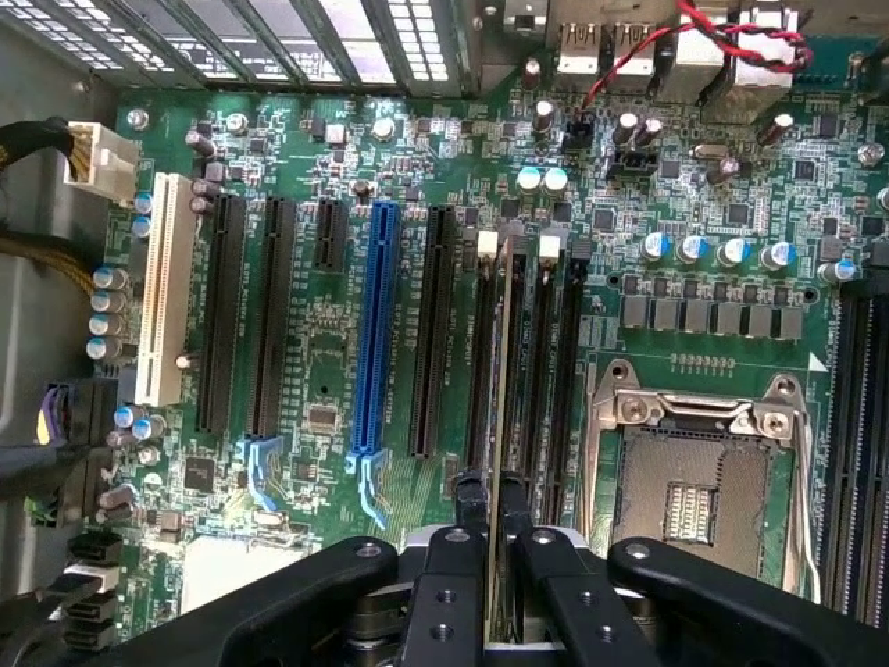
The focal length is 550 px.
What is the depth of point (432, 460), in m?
0.20
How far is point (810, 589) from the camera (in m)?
0.18
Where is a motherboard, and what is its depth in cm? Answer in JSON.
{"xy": [414, 292], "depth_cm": 20.3}
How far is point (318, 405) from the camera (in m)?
0.21
